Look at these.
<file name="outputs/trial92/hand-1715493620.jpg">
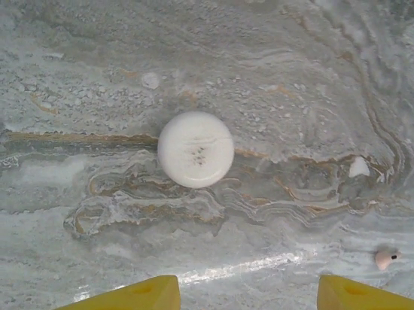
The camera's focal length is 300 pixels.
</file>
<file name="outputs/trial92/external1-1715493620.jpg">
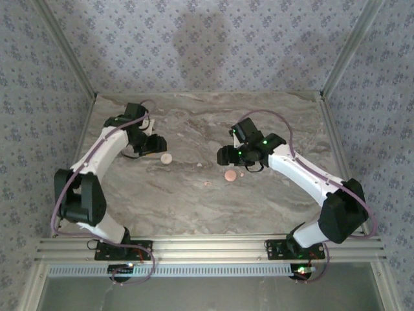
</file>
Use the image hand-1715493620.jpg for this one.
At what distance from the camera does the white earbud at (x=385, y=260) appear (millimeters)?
I'd say 270 mm.
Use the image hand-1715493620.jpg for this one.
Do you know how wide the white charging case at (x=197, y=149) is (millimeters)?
Probably around 49 mm.
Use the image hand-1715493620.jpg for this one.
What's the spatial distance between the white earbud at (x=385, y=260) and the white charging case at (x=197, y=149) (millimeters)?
Roughly 203 mm in a straight line.
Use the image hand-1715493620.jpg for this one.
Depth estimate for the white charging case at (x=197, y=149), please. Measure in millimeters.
Its depth is about 184 mm.
